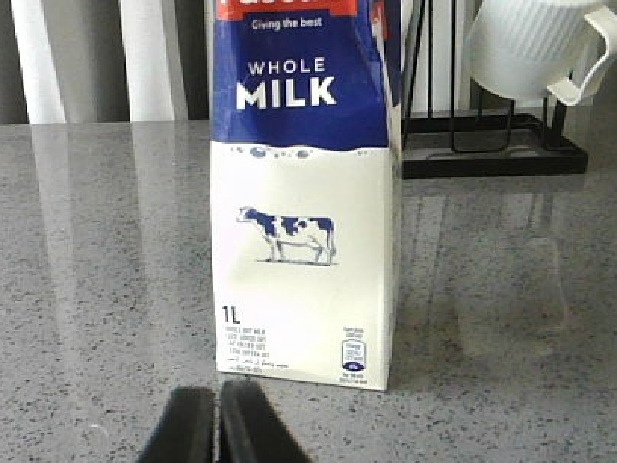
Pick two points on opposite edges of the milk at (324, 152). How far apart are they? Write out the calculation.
Physical size ≈ 6.7 cm
Edge pixels: (210, 152), (392, 152)
Apparent size = 392 - 210 = 182 px
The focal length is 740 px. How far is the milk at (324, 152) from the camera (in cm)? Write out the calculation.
Distance = focal length × physical size / apparent size = 740 × 6.7 / 182 = 27.2 cm
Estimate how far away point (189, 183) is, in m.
0.579
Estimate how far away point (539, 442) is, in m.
0.282
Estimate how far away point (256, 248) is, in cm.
29.5
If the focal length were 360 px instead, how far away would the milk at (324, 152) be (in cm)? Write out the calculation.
Distance = focal length × physical size / apparent size = 360 × 6.7 / 182 = 13.3 cm
